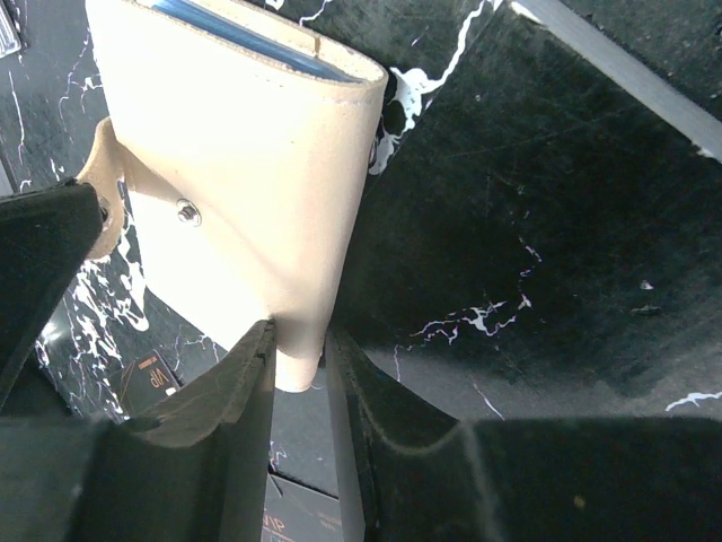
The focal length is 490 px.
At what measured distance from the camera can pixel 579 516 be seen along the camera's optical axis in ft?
0.102

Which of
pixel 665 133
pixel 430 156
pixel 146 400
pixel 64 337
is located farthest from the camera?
pixel 64 337

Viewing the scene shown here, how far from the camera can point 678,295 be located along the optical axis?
0.301 ft

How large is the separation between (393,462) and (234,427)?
0.033 m

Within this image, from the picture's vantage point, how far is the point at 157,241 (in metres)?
0.156

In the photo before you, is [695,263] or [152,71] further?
[152,71]

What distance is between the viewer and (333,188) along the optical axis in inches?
4.21

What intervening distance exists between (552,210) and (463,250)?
0.070 ft

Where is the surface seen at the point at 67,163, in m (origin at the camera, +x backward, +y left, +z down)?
(-0.200, 0.128, -0.047)

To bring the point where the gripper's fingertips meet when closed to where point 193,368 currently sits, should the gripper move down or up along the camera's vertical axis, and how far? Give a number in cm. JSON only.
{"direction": "down", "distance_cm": 2.7}

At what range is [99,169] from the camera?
128mm

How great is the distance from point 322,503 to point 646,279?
170 millimetres

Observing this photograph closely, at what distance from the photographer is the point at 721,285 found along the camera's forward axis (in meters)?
0.087

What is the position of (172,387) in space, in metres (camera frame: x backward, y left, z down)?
(-0.248, 0.100, 0.062)

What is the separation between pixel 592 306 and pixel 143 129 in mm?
115

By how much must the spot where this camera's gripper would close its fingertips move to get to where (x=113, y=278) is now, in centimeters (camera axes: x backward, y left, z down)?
(-8.0, 10.3, -1.6)

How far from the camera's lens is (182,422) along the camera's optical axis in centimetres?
7.2

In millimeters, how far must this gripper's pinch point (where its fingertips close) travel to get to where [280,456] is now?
94

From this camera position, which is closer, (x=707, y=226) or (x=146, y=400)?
(x=707, y=226)

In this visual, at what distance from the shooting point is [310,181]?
10.5 centimetres

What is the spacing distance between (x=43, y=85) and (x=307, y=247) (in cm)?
14.5

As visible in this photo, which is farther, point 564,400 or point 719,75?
point 564,400

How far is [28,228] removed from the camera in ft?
0.332

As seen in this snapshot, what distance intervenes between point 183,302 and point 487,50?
12.7 centimetres

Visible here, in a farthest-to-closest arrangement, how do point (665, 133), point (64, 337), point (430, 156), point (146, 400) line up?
point (64, 337)
point (146, 400)
point (430, 156)
point (665, 133)

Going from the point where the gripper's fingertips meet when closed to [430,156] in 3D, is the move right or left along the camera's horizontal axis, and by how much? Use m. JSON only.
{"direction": "right", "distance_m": 0.033}

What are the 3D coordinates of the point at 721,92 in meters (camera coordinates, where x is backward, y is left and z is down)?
(-0.088, -0.060, -0.030)
